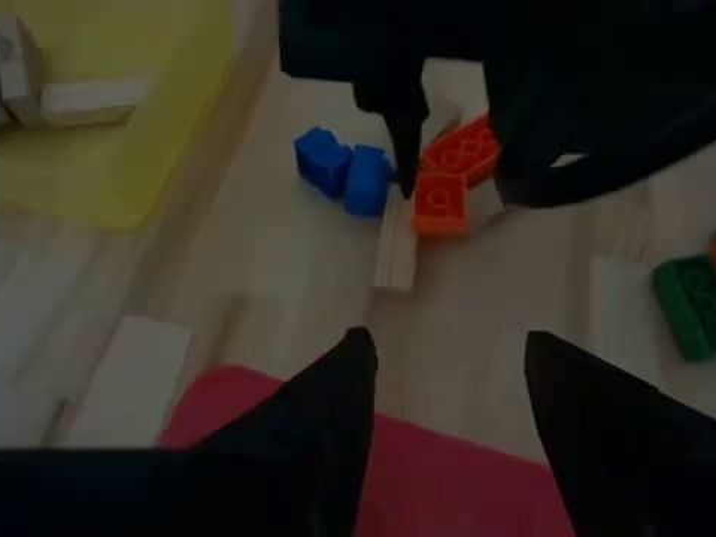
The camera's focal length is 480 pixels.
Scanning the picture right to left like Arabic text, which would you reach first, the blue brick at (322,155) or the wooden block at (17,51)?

the blue brick

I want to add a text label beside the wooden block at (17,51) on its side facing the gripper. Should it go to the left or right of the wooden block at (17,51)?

right

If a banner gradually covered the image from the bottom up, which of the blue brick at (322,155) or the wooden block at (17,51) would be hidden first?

the blue brick

